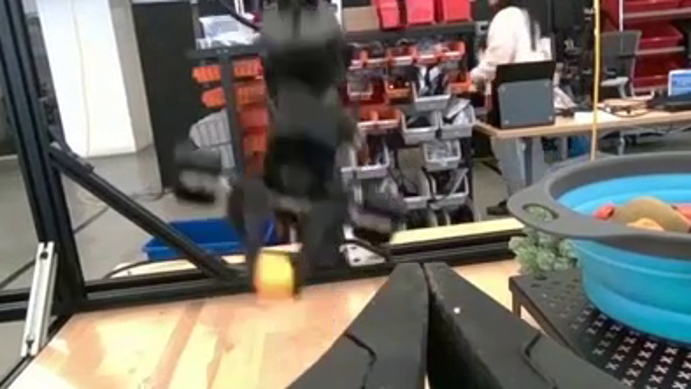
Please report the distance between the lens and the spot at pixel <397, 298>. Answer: 8.8 cm.
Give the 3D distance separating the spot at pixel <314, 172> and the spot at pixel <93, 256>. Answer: Around 339.7 cm.
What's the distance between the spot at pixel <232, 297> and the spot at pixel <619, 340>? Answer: Estimated: 57.6 cm.
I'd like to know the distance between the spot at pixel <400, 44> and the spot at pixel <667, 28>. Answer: 330.7 cm or so.
